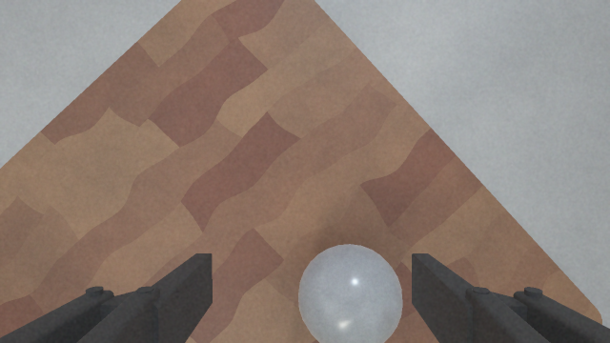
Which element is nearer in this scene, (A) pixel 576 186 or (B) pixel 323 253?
(B) pixel 323 253

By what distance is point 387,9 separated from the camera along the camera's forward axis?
0.784ft

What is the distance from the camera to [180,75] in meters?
0.240

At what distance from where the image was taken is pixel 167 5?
240 millimetres

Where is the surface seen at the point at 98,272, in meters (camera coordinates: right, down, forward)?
(-0.143, 0.070, 0.241)

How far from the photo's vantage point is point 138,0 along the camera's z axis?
240mm

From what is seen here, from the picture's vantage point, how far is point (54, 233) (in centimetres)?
24.1

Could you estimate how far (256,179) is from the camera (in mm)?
240

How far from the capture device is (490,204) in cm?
23.8

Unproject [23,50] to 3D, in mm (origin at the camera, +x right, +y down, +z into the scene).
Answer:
(-195, -84, 241)

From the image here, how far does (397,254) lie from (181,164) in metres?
0.161

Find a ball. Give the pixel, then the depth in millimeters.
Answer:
(350, 296), 180 millimeters

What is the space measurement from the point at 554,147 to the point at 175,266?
0.272 metres

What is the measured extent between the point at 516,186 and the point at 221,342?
22.9 centimetres

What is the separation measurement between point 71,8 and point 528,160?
13.05 inches

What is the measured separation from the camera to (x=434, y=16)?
239 mm

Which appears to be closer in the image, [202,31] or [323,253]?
[323,253]
